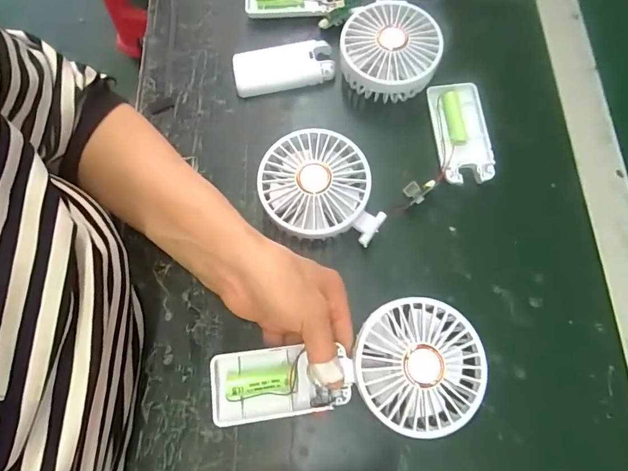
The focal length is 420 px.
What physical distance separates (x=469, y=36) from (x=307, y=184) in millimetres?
247

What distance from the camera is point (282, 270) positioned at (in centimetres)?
26.8

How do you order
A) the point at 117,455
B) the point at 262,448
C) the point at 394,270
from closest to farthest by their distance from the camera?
the point at 117,455
the point at 262,448
the point at 394,270

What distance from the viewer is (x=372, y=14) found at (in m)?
0.363

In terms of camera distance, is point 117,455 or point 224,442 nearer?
point 117,455

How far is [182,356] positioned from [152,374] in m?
0.026

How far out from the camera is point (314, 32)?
1.311 feet

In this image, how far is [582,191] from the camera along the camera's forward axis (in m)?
0.359

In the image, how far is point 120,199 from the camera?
0.297 metres

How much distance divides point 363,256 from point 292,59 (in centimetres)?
19.1

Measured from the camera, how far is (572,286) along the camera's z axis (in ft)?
1.127

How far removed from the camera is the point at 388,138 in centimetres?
37.9

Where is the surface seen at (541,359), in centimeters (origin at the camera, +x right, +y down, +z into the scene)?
(17.2, 9.2, 32.9)

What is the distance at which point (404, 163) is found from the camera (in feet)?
1.205

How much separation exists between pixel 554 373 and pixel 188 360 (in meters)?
0.277

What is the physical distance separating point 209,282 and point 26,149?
13.3cm

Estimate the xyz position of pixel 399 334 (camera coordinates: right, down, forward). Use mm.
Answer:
(57, 66, 291)

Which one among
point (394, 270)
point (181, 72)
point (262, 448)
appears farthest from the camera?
point (181, 72)

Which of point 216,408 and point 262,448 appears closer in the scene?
point 216,408

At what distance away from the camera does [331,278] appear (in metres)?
0.300

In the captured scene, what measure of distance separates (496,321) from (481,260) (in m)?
0.049

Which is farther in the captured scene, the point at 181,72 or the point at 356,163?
the point at 181,72

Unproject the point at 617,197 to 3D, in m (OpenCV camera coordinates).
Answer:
(0.254, -0.033, 0.357)
